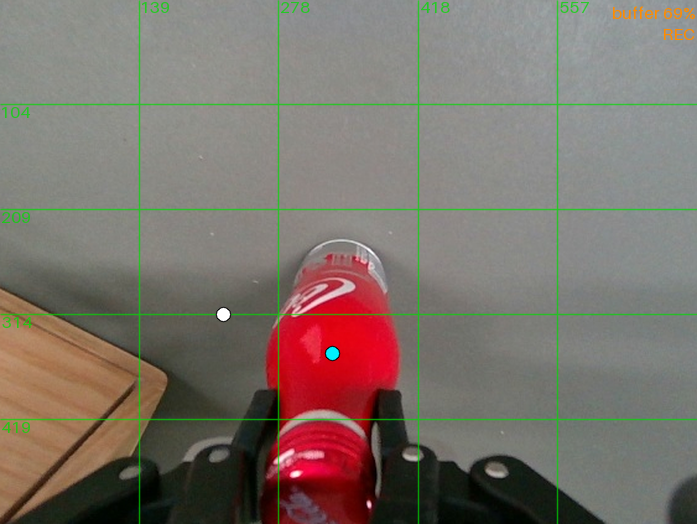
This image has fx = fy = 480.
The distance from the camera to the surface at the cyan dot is 0.166 metres.
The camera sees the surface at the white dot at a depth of 0.302 metres.
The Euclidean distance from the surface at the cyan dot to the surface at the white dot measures 0.155 metres.
